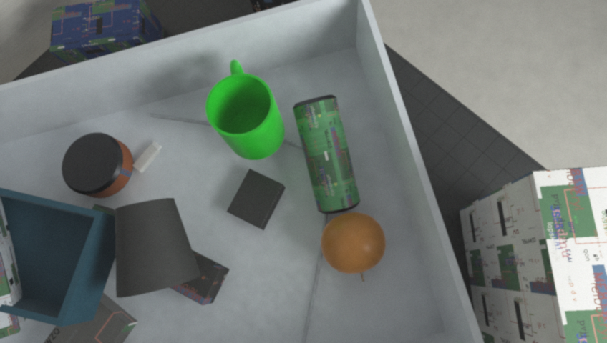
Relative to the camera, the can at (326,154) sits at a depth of 45 centimeters.
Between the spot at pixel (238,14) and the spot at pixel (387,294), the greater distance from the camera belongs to the spot at pixel (238,14).
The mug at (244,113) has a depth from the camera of 51 centimeters.
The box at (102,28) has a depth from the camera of 53 centimeters.
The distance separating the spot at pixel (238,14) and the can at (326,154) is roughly 29 centimeters.
